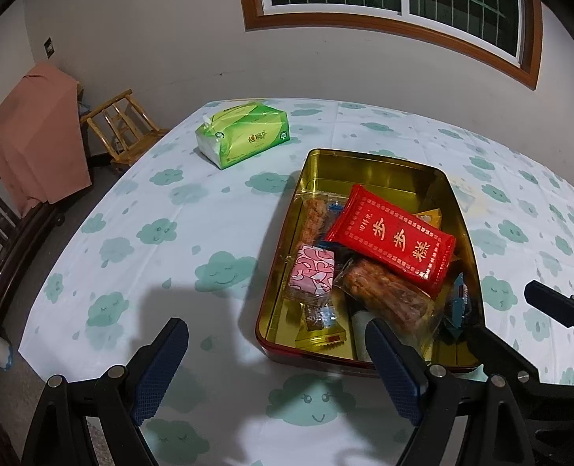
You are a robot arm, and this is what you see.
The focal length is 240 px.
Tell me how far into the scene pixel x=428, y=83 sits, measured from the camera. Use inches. Approx. 34.4 inches.
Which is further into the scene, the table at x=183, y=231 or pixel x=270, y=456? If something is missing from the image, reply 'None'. The table at x=183, y=231.
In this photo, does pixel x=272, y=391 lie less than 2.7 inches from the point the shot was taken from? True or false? False.
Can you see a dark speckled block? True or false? False.
